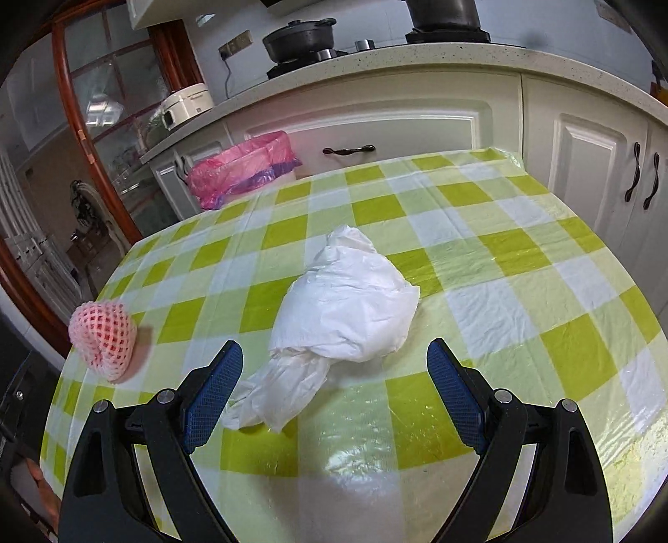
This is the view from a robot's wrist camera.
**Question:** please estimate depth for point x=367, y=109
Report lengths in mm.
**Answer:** 436 mm.

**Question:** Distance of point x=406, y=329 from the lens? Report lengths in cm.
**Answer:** 14.3 cm.

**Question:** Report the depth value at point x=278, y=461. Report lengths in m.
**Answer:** 0.123 m.

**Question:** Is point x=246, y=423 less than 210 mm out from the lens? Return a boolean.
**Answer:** True

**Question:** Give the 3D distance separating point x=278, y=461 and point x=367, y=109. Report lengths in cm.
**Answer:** 55.4 cm.

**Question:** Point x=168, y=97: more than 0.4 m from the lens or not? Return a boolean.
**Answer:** True

